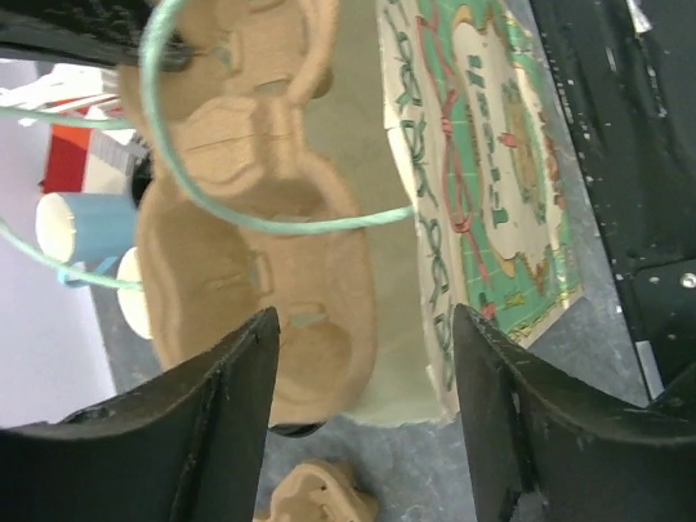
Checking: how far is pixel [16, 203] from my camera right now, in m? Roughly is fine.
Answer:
0.76 m or so.
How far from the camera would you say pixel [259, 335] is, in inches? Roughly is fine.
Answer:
Its depth is about 5 in.
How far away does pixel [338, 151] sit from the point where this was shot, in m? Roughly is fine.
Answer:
That's 0.19 m.
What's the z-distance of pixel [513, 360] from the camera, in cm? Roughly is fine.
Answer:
10 cm or so.
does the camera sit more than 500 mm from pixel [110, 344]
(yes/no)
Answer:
yes
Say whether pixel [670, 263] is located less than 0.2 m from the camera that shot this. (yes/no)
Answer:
no
